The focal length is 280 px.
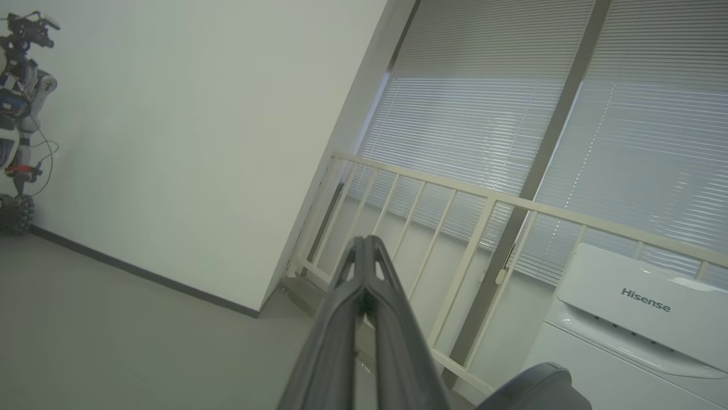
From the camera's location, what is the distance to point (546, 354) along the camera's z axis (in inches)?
16.79
